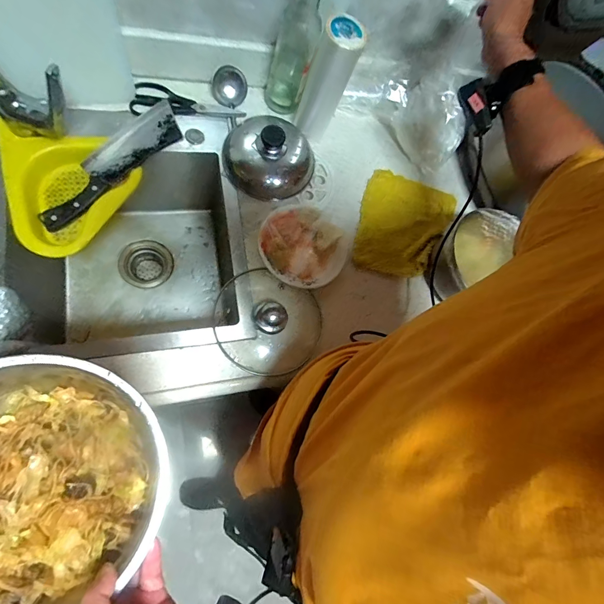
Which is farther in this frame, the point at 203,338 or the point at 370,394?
the point at 203,338

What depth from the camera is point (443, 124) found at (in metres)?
0.741

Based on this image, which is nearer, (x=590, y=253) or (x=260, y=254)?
(x=590, y=253)

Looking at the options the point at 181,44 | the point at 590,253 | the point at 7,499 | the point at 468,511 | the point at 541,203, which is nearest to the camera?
the point at 468,511

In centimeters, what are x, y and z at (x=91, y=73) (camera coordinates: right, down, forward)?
(-36.4, -39.5, 59.4)

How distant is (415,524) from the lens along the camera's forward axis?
180mm

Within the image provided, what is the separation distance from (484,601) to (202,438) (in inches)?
51.35

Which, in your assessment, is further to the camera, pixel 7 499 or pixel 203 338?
pixel 203 338

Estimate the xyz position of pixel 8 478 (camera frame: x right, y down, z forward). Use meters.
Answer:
(-0.251, 0.151, 0.294)

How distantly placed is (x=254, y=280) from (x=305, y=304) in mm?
98

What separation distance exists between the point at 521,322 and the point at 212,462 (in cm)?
129.9

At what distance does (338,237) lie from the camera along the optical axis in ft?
2.077

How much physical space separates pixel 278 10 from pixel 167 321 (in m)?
0.623

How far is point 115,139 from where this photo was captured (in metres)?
0.602

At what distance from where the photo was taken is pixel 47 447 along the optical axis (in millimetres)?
313

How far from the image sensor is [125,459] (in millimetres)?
337

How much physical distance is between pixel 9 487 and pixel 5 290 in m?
0.330

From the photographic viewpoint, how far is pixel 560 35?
0.644 metres

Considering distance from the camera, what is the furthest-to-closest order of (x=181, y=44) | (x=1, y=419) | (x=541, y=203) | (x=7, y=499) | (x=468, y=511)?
(x=181, y=44) → (x=541, y=203) → (x=1, y=419) → (x=7, y=499) → (x=468, y=511)

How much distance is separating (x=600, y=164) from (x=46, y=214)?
756mm

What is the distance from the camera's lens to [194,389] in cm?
52.7

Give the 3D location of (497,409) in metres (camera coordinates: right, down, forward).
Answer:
(0.111, 0.061, 0.196)

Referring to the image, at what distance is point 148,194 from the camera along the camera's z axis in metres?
0.763
